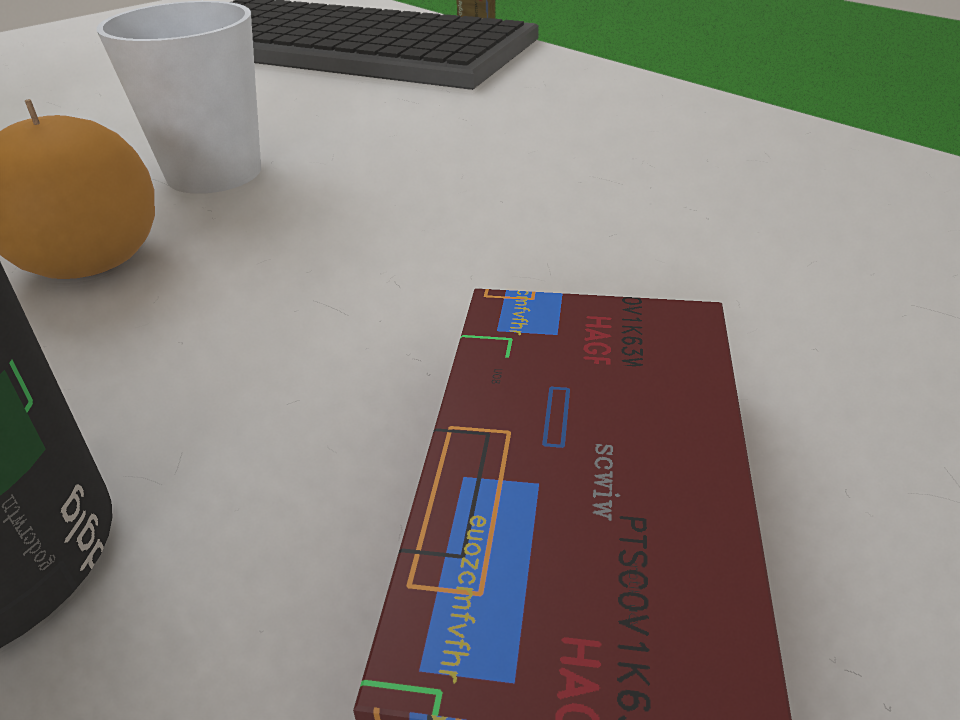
Tell me the distance between point (325, 547) and the keyboard at (385, 42).
Answer:
Estimated: 47.1 cm.
Which sits closer to the camera, the keyboard at (385, 42) or the cup at (191, 89), in this frame?
Answer:
The cup is nearer the lens.
From where this photo was taken, how far away is point (325, 547)?
Answer:
About 23.7 cm.
what depth is point (591, 131) at
Answer:
Roughly 49.0 cm from the viewpoint.
Calculate the distance from point (771, 650) to the cup at (191, 89).
Answer:
Just about 36.7 cm.
